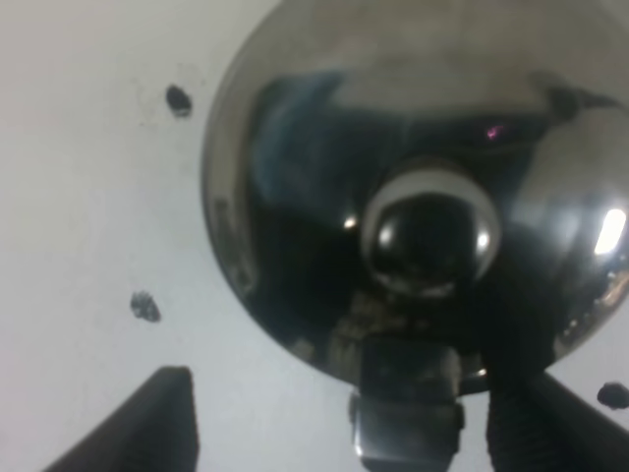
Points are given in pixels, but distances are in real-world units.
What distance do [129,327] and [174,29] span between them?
0.103 m

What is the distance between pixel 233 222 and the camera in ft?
0.330

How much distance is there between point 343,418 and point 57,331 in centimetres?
10.8

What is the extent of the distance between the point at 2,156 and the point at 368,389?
0.164 m

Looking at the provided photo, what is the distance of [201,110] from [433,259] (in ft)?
0.418

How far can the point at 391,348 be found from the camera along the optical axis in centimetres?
10.0

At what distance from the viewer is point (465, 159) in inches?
3.59

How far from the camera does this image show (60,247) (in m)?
0.210

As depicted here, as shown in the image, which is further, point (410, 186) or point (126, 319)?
point (126, 319)

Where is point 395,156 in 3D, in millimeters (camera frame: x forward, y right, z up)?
(92, 12, 12)

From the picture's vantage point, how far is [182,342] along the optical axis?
0.695 ft

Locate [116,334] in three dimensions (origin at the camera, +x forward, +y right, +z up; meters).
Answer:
(0.215, -0.072, -0.035)

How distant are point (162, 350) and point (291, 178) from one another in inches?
5.43

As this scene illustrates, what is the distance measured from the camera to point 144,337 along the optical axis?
21.4cm

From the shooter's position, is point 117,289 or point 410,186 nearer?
point 410,186

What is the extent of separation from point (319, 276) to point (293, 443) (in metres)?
0.135

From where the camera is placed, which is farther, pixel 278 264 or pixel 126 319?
pixel 126 319

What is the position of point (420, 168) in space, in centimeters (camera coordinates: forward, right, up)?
(8.6, 1.5, 1.0)

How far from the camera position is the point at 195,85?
0.189 meters

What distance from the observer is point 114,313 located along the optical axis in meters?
0.213

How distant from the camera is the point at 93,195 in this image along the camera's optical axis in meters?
0.203
